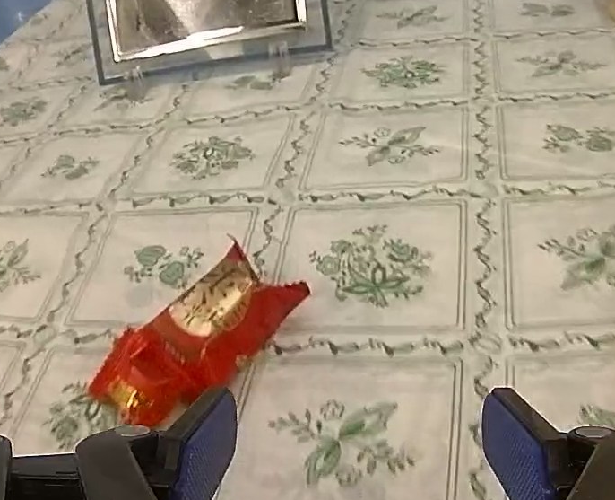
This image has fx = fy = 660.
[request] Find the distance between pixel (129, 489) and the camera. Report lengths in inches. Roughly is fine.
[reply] 3
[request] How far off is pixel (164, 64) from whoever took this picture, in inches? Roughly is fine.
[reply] 18
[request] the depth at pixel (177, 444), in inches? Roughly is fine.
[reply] 4
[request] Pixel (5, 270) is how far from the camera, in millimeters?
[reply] 343
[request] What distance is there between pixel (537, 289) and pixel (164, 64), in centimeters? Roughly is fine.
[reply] 31
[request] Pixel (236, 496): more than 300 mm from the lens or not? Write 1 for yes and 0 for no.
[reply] 0
